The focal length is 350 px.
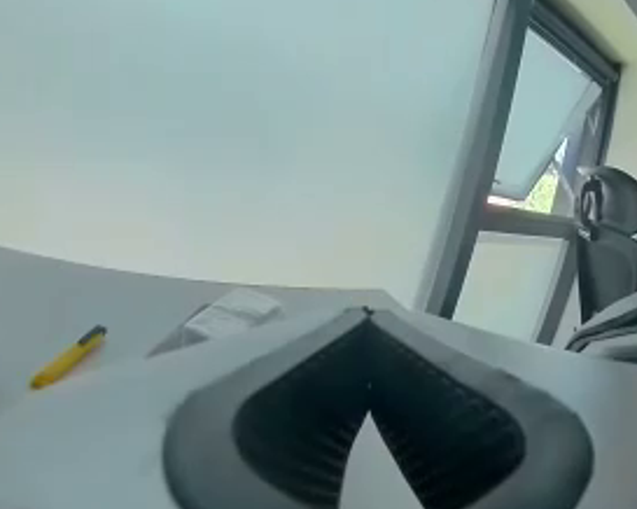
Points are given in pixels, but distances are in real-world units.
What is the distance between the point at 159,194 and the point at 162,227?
0.264ft

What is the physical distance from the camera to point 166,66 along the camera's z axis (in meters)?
0.693

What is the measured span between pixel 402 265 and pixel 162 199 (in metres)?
0.765

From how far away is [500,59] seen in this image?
0.937 metres

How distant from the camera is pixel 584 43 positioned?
1.066 meters

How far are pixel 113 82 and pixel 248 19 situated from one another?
34.5 centimetres

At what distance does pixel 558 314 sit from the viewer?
1656mm

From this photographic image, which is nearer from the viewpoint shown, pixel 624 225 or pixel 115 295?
pixel 115 295

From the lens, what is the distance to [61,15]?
564 mm

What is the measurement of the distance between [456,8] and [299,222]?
2.818ft

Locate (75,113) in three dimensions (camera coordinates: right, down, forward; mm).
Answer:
(-542, -270, 666)

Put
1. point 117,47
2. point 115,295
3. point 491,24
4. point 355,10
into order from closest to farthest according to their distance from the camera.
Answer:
point 115,295, point 117,47, point 355,10, point 491,24

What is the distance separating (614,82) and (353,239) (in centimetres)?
157.9

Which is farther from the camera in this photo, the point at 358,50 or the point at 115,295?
the point at 358,50

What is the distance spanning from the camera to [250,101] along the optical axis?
795 mm

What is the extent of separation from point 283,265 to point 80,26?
76.8 centimetres

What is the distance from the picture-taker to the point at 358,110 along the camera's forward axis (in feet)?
2.980

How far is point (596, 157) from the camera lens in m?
1.392

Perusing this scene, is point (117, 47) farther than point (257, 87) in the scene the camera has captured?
No

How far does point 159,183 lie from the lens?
0.797 meters

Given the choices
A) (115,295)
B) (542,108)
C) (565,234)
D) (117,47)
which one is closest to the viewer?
(115,295)

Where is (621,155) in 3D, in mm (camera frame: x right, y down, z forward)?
(1460, -388, 1288)

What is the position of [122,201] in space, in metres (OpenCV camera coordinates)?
(-0.456, -0.101, 0.782)
